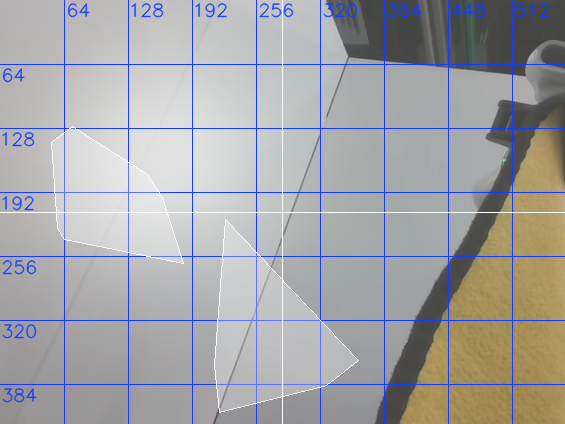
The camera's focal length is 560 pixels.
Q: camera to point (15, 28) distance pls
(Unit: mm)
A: 514mm
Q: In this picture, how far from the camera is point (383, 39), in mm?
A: 3434mm
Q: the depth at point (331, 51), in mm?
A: 1135mm
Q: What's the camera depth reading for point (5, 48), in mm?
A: 506mm
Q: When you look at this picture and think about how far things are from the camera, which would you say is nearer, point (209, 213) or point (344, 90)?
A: point (209, 213)
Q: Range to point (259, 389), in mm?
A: 881mm
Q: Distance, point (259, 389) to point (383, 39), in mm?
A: 2942mm
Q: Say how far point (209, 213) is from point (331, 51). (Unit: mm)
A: 503mm
